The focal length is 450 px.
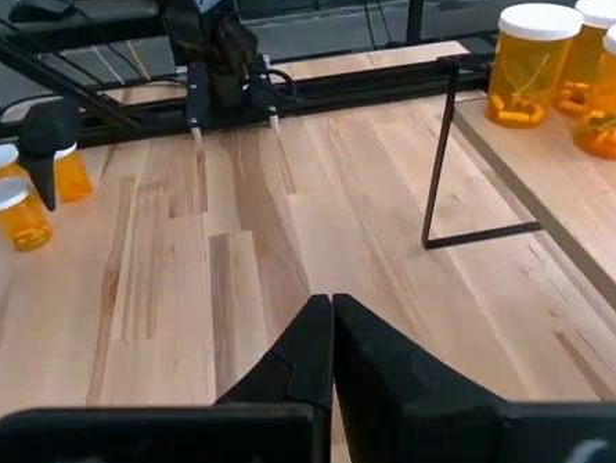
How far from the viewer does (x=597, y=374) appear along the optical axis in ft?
1.077

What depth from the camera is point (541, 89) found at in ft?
0.940

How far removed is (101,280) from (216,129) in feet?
0.904

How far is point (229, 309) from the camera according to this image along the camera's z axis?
38.6cm

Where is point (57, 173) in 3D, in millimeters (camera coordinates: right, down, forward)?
(-275, -63, 483)

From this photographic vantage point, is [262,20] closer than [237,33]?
No

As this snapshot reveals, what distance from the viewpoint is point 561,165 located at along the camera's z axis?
0.270m

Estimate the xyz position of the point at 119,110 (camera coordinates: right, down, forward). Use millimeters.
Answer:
(-246, -158, 579)

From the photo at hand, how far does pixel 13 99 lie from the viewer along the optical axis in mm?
693

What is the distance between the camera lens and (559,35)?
0.257m

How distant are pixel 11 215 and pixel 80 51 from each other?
55.2cm

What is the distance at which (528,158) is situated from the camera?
27.7 cm

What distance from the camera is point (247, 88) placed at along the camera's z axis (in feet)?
1.995

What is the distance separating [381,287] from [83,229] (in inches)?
12.50

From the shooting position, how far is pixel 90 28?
2.696 feet

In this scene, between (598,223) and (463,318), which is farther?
(463,318)

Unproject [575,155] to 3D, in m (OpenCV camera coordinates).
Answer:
(0.161, -0.046, 0.276)

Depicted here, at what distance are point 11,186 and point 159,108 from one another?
0.814ft

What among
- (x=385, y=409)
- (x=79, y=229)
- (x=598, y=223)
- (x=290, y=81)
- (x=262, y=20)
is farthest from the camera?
(x=262, y=20)

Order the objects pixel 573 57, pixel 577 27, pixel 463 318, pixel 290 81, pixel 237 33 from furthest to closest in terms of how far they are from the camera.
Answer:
pixel 290 81, pixel 237 33, pixel 463 318, pixel 573 57, pixel 577 27

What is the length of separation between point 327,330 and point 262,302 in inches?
12.32
